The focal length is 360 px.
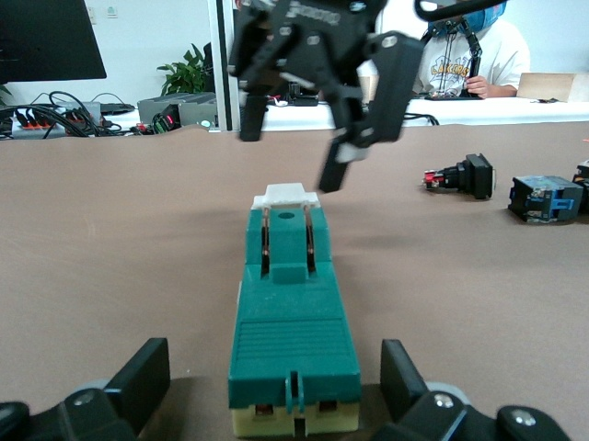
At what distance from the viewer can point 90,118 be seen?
75.8cm

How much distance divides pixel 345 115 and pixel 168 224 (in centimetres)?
17.4

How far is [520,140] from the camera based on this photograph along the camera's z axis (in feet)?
1.95

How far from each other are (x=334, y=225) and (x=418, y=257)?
0.08 m

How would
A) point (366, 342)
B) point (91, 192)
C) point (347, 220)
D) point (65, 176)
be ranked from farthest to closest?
1. point (65, 176)
2. point (91, 192)
3. point (347, 220)
4. point (366, 342)

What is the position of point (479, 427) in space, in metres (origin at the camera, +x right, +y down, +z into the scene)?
(0.051, 0.057, 0.099)

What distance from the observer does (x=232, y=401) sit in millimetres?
117

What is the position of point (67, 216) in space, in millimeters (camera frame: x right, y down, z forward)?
(-206, -7, 318)

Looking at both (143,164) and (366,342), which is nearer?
(366,342)

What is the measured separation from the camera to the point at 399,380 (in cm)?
12.1

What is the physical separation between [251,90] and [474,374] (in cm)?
23.6

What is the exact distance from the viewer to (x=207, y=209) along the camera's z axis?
330mm

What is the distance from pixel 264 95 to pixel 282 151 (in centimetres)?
26.1

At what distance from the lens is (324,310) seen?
5.63 inches

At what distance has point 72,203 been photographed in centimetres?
34.7

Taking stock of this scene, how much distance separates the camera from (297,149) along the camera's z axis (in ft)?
1.81

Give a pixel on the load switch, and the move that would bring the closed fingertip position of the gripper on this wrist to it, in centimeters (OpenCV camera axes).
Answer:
(293, 311), offset (0.9, -2.7, -2.2)

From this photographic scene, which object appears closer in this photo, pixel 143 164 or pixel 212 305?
pixel 212 305
